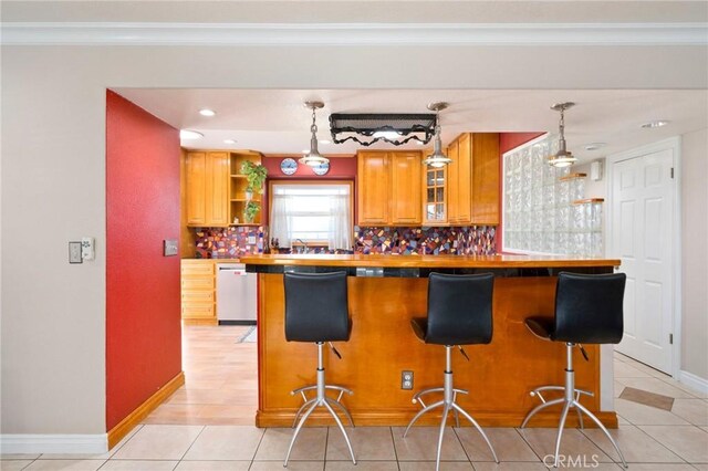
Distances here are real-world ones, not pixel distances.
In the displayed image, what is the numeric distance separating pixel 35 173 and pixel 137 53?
3.13ft

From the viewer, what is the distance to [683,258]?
317 centimetres

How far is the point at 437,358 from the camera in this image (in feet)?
8.18

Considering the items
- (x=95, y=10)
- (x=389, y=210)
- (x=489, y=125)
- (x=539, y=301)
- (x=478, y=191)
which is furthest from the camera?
(x=389, y=210)

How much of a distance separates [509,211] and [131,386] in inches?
158

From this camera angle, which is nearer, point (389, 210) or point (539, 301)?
point (539, 301)

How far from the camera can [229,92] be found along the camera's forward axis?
225 cm

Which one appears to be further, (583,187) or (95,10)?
(583,187)

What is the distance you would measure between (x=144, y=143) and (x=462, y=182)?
345 centimetres

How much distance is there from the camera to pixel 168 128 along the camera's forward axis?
293 centimetres

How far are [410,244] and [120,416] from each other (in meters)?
4.15

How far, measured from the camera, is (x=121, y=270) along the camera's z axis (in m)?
2.32

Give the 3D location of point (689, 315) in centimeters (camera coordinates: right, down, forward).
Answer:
(292, 70, 310)

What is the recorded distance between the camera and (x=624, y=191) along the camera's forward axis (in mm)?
3779

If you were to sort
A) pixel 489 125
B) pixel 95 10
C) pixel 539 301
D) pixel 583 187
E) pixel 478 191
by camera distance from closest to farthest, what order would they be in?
pixel 95 10 → pixel 539 301 → pixel 489 125 → pixel 583 187 → pixel 478 191

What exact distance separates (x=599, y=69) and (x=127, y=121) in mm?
3049

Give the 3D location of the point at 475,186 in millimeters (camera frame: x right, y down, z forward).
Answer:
(1472, -598, 4328)

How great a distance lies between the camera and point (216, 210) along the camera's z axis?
5258mm

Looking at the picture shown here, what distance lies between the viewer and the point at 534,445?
225cm

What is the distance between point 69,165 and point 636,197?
4.84 m

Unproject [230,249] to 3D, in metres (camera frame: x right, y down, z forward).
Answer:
(-1.93, 0.22, 5.57)

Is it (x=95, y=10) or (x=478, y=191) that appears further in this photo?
(x=478, y=191)

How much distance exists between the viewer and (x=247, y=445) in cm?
225
